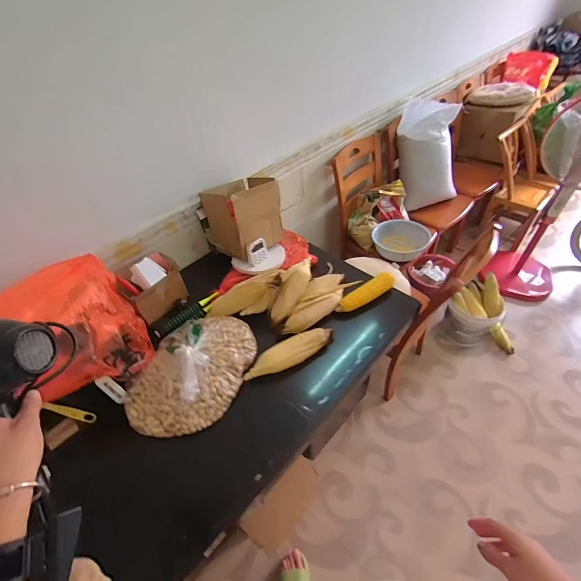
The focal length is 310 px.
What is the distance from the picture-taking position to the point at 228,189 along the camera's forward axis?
114.1 cm

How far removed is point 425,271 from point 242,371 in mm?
1281

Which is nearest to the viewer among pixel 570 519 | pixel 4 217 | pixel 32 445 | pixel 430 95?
pixel 32 445

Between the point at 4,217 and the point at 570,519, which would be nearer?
the point at 570,519

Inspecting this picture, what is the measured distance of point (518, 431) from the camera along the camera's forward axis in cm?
136.2

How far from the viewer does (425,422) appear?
1.405 metres

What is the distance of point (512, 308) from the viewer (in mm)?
1680

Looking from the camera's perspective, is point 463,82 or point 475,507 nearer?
point 475,507

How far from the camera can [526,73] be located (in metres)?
2.091

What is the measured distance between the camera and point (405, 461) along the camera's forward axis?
133.1 cm

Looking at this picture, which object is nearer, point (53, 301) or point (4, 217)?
point (53, 301)

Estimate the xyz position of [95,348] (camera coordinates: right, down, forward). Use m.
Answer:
(-0.462, 0.138, 0.745)

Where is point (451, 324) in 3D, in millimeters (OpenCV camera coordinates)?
(823, 176, 1609)

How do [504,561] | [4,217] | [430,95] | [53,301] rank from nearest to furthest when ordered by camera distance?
[504,561], [53,301], [4,217], [430,95]

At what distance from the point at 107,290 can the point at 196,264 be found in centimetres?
42.3

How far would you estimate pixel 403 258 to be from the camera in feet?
4.900

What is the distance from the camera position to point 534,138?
6.311 feet

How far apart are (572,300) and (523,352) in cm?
70.1

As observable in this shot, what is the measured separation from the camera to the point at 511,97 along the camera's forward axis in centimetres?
188.9

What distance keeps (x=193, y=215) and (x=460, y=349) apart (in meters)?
1.394

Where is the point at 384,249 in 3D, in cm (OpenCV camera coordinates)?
(46.2, -20.0, 154.1)

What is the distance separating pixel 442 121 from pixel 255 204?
47.61 inches

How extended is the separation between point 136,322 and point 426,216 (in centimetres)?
170.8
